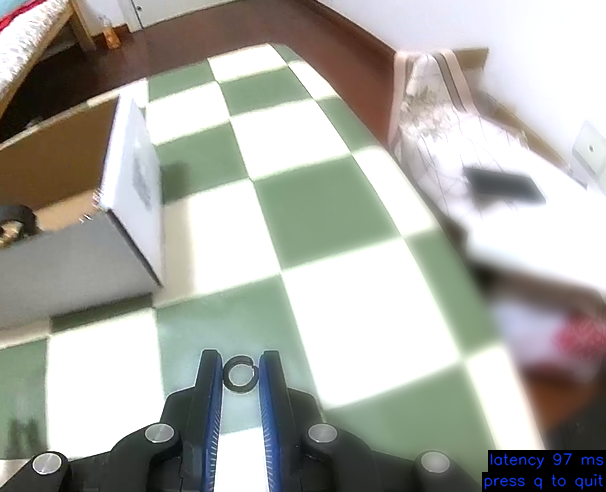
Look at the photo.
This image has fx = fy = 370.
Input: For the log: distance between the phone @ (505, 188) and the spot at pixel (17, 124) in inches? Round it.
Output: approx 73 inches
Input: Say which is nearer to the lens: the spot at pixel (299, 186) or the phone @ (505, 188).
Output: The spot at pixel (299, 186) is closer to the camera.
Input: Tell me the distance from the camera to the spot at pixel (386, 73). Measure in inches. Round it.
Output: The depth is 47 inches.
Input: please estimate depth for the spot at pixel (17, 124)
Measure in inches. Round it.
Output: Close to 50 inches.
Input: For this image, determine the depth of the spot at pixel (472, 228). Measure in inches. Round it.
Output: I'd estimate 22 inches.
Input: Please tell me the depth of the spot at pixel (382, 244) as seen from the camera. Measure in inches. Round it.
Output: Approximately 8 inches.
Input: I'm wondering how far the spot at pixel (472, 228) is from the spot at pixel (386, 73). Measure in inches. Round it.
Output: My estimate is 34 inches.
